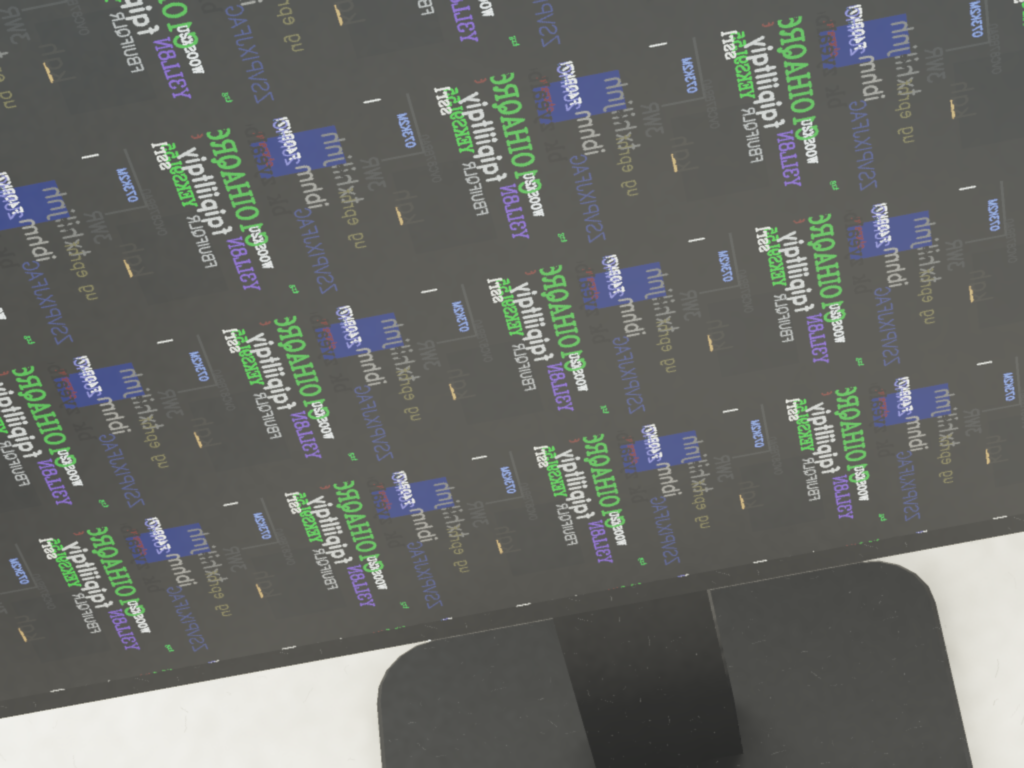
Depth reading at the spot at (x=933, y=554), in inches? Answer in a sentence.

The estimated depth of the spot at (x=933, y=554) from the camera is 48.4 inches.

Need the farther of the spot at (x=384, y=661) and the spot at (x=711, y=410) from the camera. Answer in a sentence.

Ranking the spot at (x=384, y=661) and the spot at (x=711, y=410) by depth, the farther comes out as the spot at (x=384, y=661).

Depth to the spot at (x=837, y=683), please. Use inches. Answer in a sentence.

The camera sees the spot at (x=837, y=683) at a depth of 46.8 inches.

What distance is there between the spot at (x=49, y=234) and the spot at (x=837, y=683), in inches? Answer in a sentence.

As the crow flies, the spot at (x=49, y=234) to the spot at (x=837, y=683) is 16.0 inches.

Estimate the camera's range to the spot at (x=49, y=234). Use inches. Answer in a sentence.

The spot at (x=49, y=234) has a depth from the camera of 36.1 inches.

